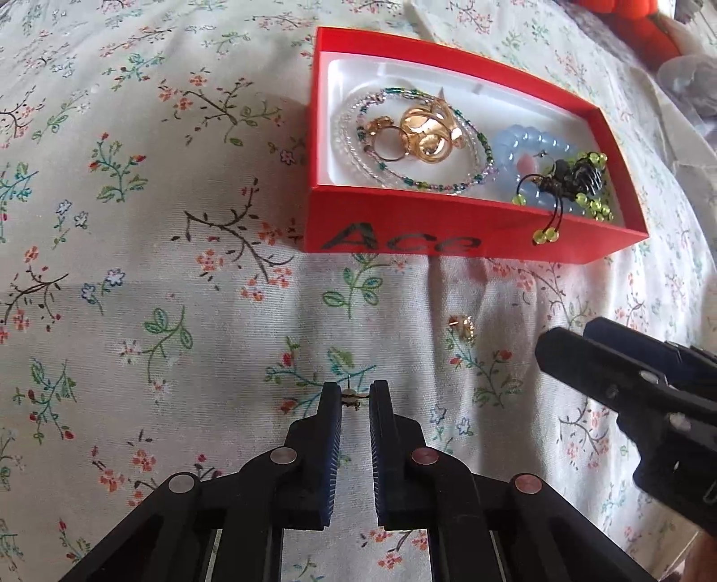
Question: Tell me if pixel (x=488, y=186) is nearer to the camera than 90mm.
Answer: Nope.

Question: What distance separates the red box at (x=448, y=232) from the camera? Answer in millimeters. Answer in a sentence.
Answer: Looking through the camera, the red box at (x=448, y=232) is about 128mm away.

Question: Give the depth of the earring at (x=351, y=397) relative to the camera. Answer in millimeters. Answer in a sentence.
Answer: The camera depth at the earring at (x=351, y=397) is 134mm.

